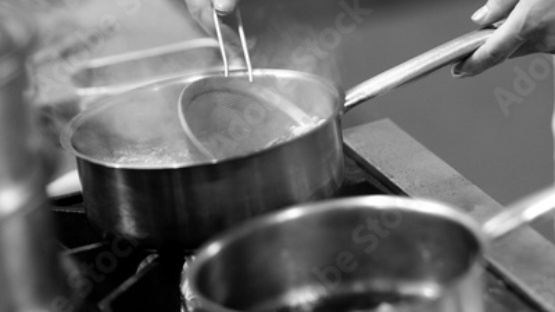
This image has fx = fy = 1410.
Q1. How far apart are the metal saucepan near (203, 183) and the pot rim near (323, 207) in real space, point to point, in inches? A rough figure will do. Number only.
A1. 7

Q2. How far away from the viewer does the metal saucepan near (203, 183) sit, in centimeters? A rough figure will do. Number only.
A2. 109

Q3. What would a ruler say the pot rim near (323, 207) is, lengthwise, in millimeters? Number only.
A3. 182

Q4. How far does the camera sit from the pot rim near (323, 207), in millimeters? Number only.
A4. 953

